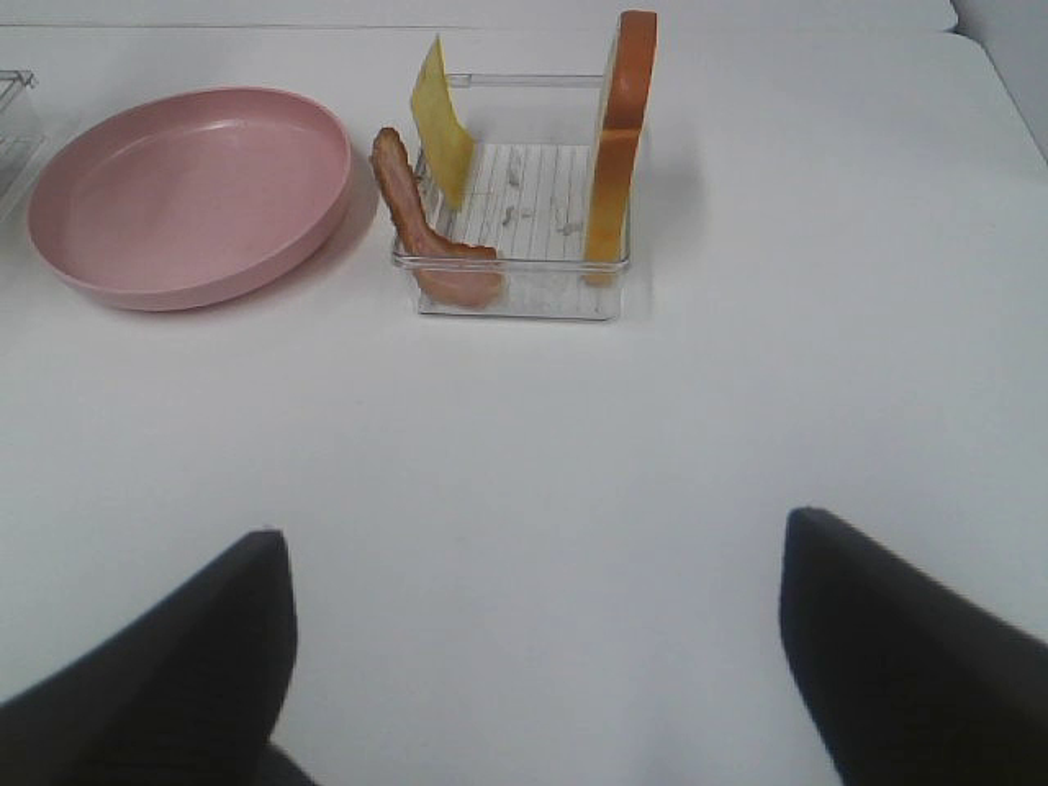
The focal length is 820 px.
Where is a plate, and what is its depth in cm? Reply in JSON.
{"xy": [190, 197], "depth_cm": 55.5}
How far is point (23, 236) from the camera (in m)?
0.49
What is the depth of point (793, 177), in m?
0.56
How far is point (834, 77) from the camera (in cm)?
63.0
